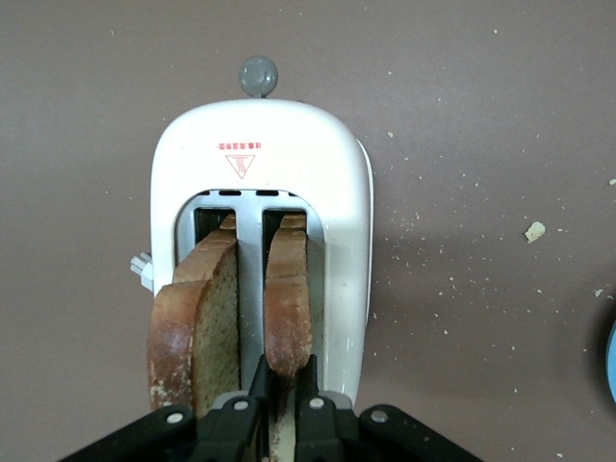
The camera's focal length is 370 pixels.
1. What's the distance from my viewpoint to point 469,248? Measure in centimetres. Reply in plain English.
Point 469,248 has a depth from the camera of 34.9 cm.
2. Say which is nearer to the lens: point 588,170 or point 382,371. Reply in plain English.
Weighing point 588,170 against point 382,371 for camera distance, the nearer is point 588,170.
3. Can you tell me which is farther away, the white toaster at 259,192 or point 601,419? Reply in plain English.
Between the white toaster at 259,192 and point 601,419, the object deeper in the scene is point 601,419.
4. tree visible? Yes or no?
no
